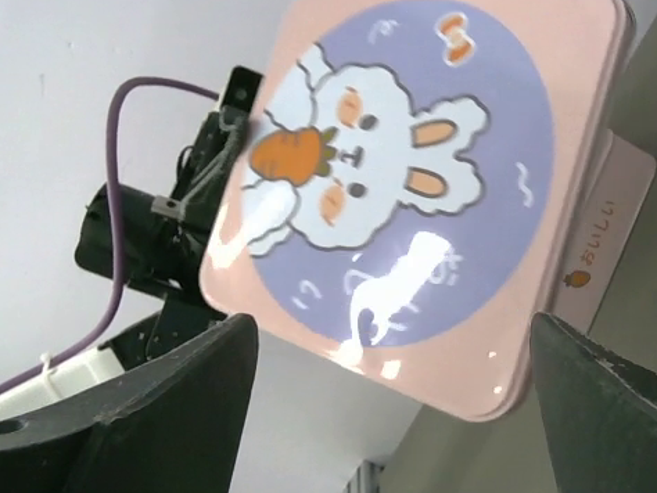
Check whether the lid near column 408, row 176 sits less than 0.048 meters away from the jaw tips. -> No.
